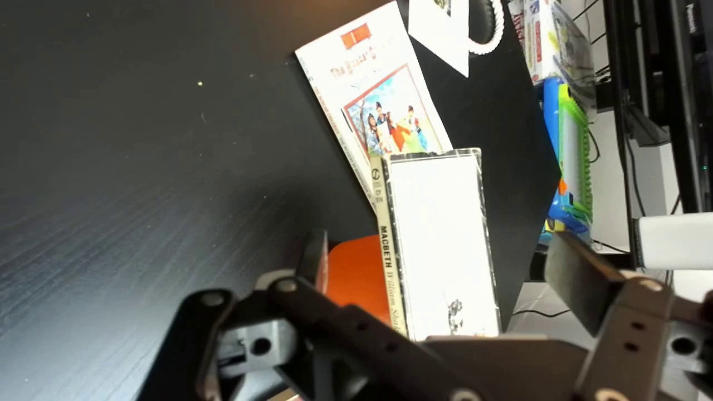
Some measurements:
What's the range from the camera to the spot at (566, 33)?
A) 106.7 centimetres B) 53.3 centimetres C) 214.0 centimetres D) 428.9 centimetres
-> A
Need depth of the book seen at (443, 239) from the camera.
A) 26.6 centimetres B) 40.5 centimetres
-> A
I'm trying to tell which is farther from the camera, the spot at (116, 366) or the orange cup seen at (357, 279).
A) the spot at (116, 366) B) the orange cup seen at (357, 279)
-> B
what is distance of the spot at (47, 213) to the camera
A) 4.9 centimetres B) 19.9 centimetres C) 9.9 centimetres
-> B
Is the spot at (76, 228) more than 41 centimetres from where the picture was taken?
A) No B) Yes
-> A
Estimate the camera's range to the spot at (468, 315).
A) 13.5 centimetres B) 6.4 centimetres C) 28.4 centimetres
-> C
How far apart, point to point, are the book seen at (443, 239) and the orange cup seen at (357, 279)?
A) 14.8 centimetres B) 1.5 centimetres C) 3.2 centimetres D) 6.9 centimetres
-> D
